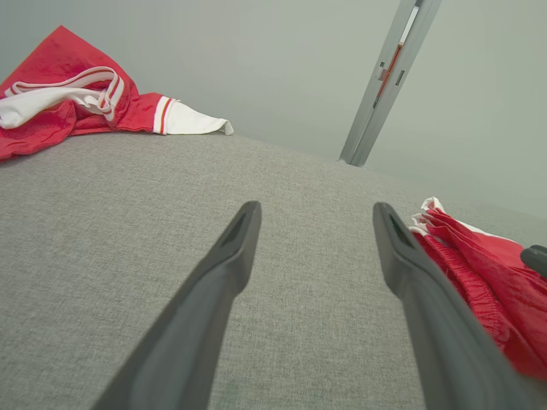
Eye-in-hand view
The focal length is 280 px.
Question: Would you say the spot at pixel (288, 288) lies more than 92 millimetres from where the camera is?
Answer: Yes.

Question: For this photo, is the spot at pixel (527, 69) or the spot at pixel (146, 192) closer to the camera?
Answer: The spot at pixel (146, 192).

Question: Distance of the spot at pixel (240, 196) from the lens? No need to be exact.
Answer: 296 millimetres.

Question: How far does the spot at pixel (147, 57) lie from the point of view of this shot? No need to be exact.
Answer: 653 millimetres.

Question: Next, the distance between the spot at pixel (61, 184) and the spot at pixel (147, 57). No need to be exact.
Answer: 513 millimetres.

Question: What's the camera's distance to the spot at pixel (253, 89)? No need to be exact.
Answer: 664 millimetres.

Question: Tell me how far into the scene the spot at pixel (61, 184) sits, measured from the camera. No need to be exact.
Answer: 264 millimetres.

